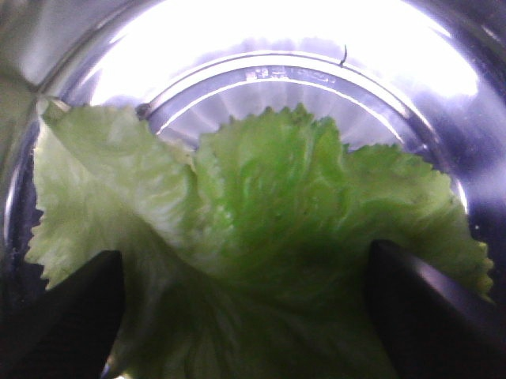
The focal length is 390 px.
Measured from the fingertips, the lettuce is 2.6 cm away.
